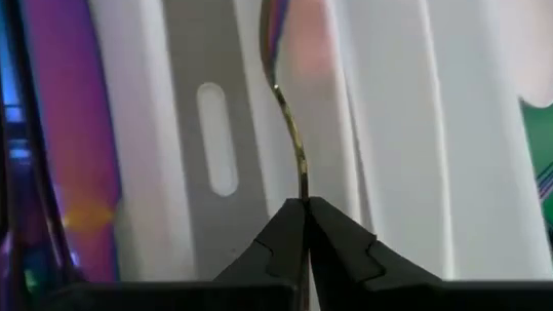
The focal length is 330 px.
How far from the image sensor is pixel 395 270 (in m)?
0.062

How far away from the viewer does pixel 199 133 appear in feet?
0.385

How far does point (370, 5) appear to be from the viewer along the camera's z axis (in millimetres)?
168

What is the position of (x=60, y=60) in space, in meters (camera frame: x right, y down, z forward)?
(-0.060, -0.026, 0.091)

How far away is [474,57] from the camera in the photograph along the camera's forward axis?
183mm

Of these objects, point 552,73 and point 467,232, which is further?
point 552,73

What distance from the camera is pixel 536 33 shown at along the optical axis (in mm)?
318

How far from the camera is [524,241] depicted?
0.171 metres

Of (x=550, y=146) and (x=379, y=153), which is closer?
(x=379, y=153)

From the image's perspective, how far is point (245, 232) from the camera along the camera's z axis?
0.399 feet

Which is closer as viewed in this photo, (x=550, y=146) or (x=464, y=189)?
(x=464, y=189)

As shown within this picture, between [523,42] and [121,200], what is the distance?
0.372 metres

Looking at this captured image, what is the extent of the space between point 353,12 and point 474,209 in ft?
0.409

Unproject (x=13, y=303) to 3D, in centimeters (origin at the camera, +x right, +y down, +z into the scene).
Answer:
(-6.5, 3.6, 8.0)

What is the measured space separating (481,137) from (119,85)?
0.587ft

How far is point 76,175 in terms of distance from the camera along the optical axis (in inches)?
3.55

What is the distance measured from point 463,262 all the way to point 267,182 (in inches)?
5.31

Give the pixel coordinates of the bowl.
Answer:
(273, 21)
